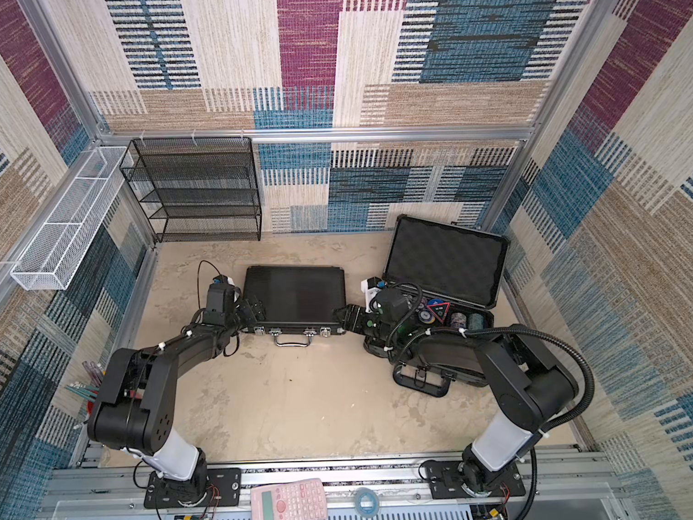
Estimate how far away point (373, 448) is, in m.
0.80
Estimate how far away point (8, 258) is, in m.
0.65
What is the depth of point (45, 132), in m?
0.77
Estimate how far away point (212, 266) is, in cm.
87.6
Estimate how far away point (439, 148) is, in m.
1.02
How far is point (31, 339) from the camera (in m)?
0.72
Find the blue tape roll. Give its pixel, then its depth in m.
(372, 494), 0.727 m
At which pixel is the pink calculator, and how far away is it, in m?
(282, 507), 0.712 m
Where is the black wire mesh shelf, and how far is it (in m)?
(190, 188), 1.118 m
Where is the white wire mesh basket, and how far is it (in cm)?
(51, 257), 71.9 cm
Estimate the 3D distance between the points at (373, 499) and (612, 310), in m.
0.65
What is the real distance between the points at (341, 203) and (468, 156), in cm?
40.9
